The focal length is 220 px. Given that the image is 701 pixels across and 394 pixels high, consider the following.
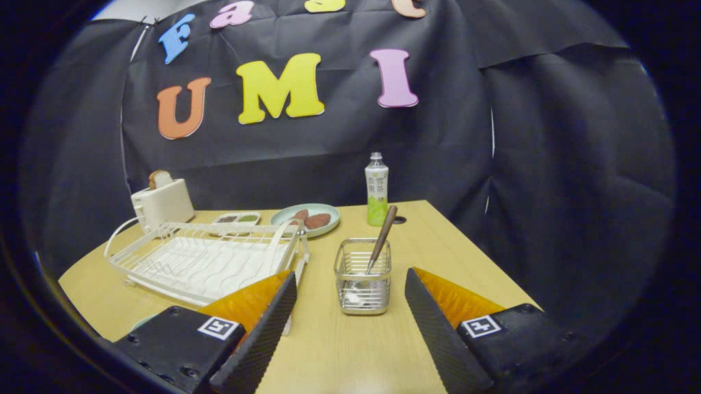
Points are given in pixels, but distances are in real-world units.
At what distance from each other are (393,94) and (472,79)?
38.8 centimetres

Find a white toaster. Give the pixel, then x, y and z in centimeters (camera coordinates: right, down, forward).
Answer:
(163, 202), at (-56.6, 3.2, 48.9)

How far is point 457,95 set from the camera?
764 millimetres

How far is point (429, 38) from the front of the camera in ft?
2.18

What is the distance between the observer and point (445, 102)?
30.72 inches

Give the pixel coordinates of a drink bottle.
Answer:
(377,191)

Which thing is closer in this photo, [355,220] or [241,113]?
[355,220]

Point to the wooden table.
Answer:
(345, 359)

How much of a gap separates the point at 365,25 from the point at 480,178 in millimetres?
930

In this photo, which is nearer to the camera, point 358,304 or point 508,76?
point 358,304

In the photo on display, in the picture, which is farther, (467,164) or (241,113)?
(467,164)

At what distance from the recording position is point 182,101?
661 mm

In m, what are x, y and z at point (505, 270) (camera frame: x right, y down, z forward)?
(0.652, 0.368, 0.713)

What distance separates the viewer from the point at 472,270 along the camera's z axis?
0.33 metres

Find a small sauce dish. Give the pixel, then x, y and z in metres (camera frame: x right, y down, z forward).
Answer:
[237,217], at (-0.375, 0.082, 0.665)

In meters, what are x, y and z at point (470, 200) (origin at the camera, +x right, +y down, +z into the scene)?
(0.545, 0.023, 0.902)

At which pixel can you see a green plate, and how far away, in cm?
[331, 210], 67.3 cm

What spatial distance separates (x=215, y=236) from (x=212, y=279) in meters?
0.25

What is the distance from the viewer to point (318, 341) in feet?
0.70

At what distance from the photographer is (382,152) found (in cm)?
83.3

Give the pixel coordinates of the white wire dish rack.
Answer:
(208, 259)

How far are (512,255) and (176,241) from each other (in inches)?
45.06

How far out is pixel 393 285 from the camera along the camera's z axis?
32.5cm
